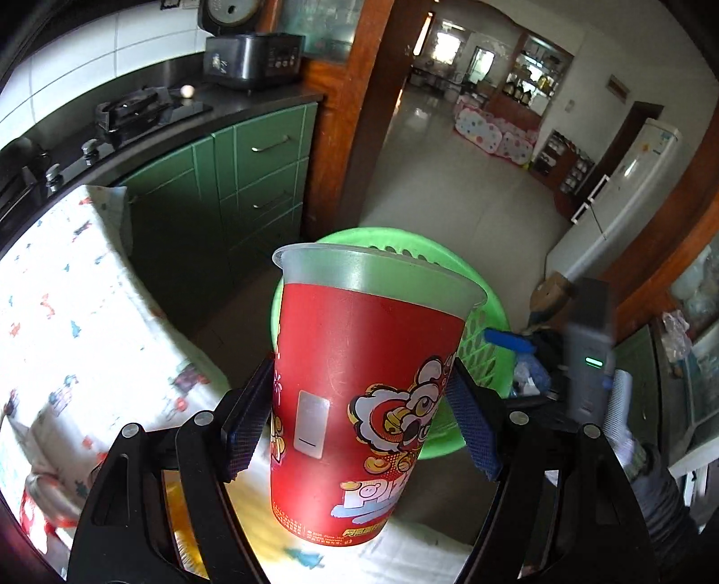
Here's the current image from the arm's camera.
> Which one is more distant from the lens: the point at (481, 413) or the point at (198, 316)?
The point at (198, 316) lies farther out.
> Tell me by how much the point at (168, 334) is farther from the camera than the red cup seen at (360, 382). (in inches)
Something like 4.7 inches.
> Does the glossy tiled floor seen at (441, 171) appear closer to the camera than the point at (362, 347) in this picture? Reply YES or NO.
NO
> What's the z-distance of the dotted playpen seen at (494, 133) from the camera (inches)?
Looks like 111.5 inches.
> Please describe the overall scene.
A gripper holds a red cup with cartoon artwork in a kitchen, above a green perforated basket and beside a surface covered with a patterned cloth. Green cabinets with a dark countertop and a stove stand on the left. A wood-framed doorway opens onto another room, where a white refrigerator is visible.
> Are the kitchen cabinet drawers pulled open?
No, they are shut.
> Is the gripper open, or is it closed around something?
The gripper is closed around an object held between its jaws.
